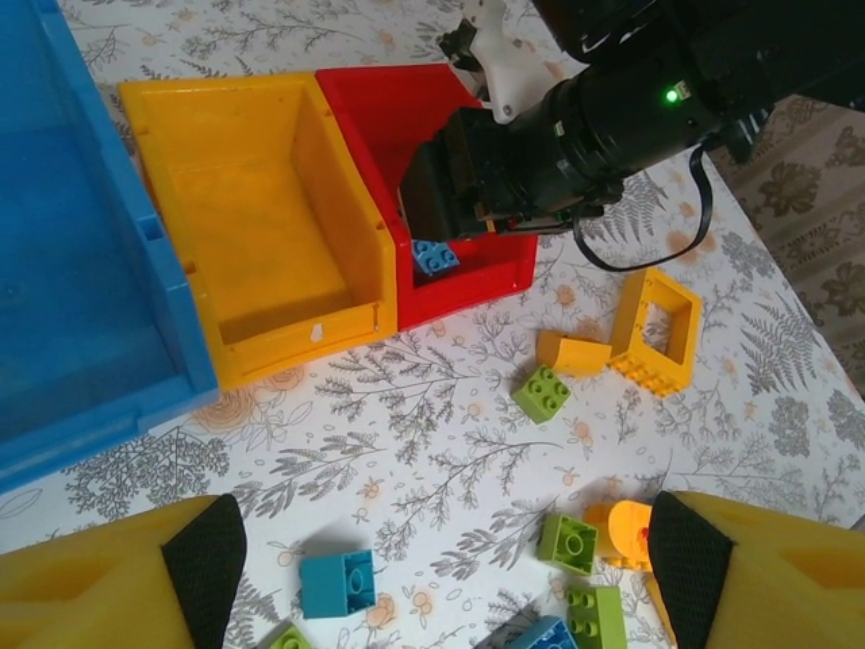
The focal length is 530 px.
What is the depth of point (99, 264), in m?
0.326
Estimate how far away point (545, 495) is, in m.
0.384
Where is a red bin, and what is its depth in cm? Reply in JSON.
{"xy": [372, 129], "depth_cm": 41.2}
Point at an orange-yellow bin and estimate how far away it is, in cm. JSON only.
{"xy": [257, 203], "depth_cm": 38.3}
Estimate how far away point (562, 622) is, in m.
0.329
